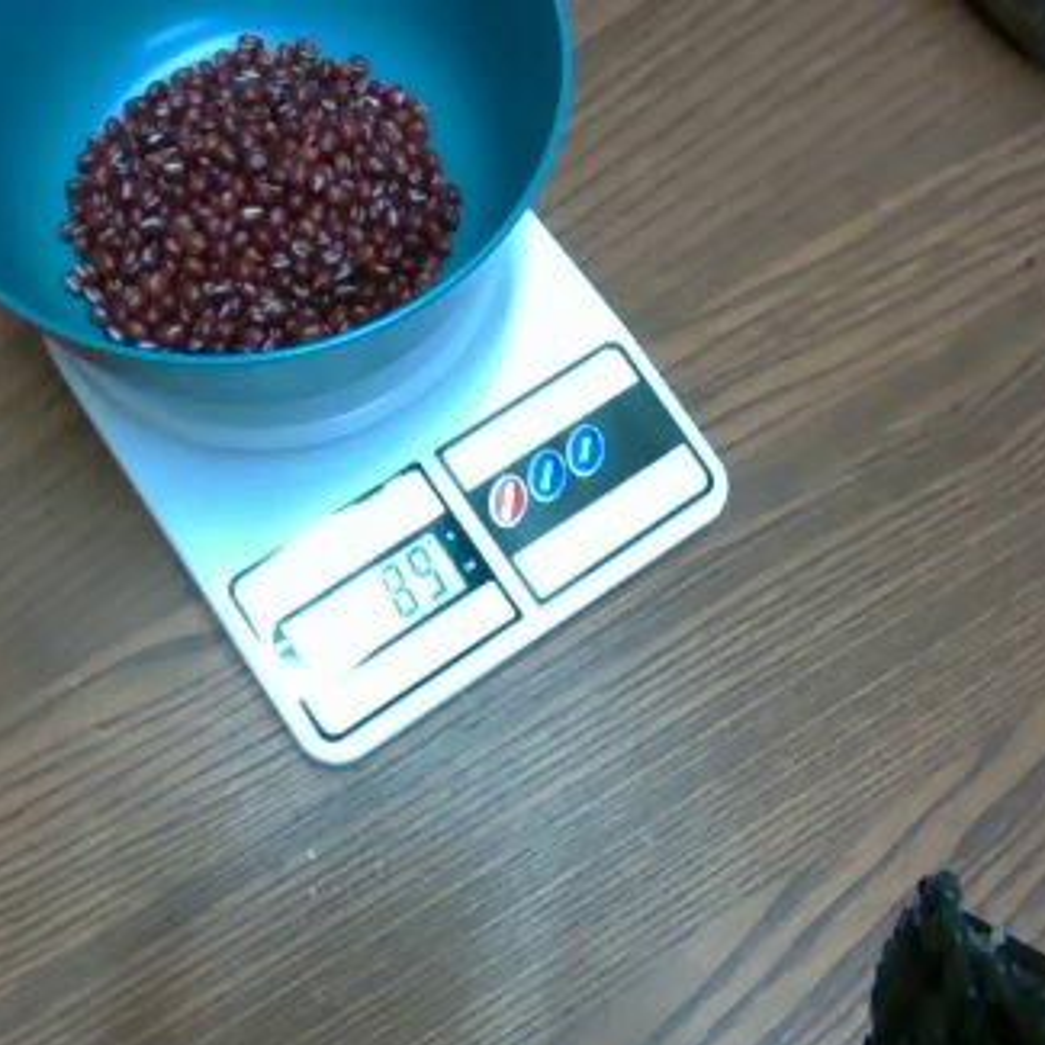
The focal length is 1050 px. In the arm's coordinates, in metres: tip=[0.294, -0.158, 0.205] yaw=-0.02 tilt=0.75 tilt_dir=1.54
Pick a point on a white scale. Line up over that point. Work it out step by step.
White scale: at (403, 525)
Where the gripper would land: (389, 912)
Offset right in the picture ~ 0.002 m
Offset up in the picture ~ 0.110 m
Picture right, in the arm's axes = (cos(yaw), sin(yaw)) = (cos(-0.02), sin(-0.02)) = (1.000, -0.020)
Picture up, in the arm's axes = (-sin(yaw), cos(yaw)) = (0.020, 1.000)
Move = offset right * picture right + offset up * picture up = 0.002 * (1.000, -0.020) + 0.110 * (0.020, 1.000) = (0.004, 0.110) m
Goal = tip + move = (0.294, -0.158) + (0.004, 0.110) = (0.298, -0.048) m
Distance to move = sqrt(0.004**2 + 0.110**2) = 0.110 m
Already lined up (within 0.02 m)? 0.110 >= 0.02, so no
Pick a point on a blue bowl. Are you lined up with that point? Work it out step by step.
Blue bowl: at (8, 69)
Where the gripper would land: (389, 912)
Offset right in the picture ~ -0.110 m
Offset up in the picture ~ 0.223 m
Picture right, in the arm's axes = (cos(yaw), sin(yaw)) = (cos(-0.02), sin(-0.02)) = (1.000, -0.020)
Picture up, in the arm's axes = (-sin(yaw), cos(yaw)) = (0.020, 1.000)
Move = offset right * picture right + offset up * picture up = -0.110 * (1.000, -0.020) + 0.223 * (0.020, 1.000) = (-0.106, 0.225) m
Goal = tip + move = (0.294, -0.158) + (-0.106, 0.225) = (0.188, 0.067) m
Distance to move = sqrt((-0.106)**2 + 0.225**2) = 0.249 m
Lined up (within 0.02 m)? 0.249 >= 0.02, so no
